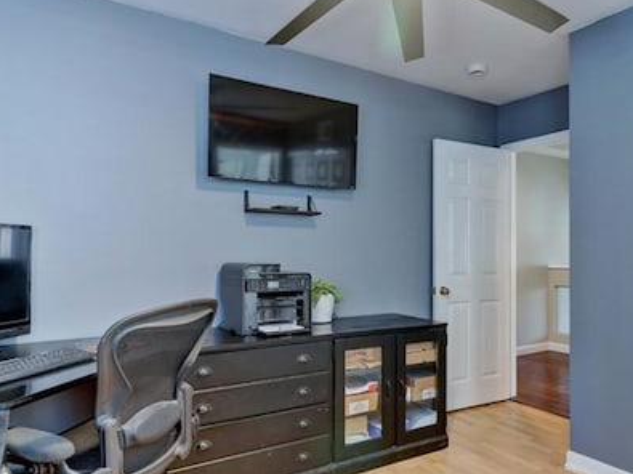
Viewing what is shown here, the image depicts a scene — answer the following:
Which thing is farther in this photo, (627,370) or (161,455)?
(627,370)

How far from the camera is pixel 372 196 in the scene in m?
3.47

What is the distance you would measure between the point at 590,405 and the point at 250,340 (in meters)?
1.91

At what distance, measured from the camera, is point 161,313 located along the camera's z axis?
168 cm

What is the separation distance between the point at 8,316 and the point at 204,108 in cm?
145

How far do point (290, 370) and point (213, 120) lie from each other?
145 cm

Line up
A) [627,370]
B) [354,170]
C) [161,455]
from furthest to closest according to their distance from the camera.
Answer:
1. [354,170]
2. [627,370]
3. [161,455]

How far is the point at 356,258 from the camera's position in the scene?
11.1ft

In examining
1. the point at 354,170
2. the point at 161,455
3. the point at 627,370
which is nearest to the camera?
the point at 161,455

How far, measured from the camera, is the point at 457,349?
11.8 ft

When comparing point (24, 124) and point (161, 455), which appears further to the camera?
point (24, 124)

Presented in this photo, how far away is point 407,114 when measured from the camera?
11.9ft

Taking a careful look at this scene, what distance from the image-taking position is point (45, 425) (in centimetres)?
248

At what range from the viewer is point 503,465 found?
264 cm

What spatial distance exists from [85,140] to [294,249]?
1.29 meters

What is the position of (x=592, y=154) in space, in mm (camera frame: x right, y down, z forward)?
(1565, -468, 2613)

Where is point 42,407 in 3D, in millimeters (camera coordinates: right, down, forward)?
(-1307, 828, 2467)

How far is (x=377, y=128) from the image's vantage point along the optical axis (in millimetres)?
3503

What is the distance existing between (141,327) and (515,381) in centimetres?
333

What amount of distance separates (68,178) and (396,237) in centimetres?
209

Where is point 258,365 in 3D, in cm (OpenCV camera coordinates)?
(-28, 64, 242)

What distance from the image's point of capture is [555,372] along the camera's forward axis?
4.63 m

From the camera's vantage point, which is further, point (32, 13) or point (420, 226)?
point (420, 226)
